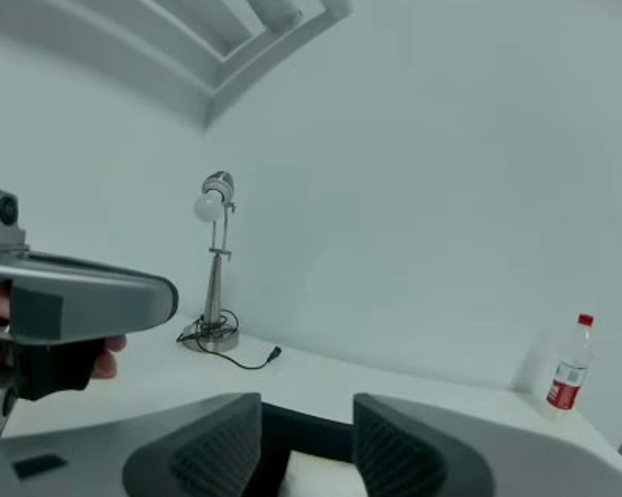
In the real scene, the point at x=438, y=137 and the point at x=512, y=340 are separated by 50.8 centimeters, point to point.
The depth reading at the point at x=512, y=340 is 42.6 centimeters.
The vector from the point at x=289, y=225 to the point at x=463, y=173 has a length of 45.8 centimeters.
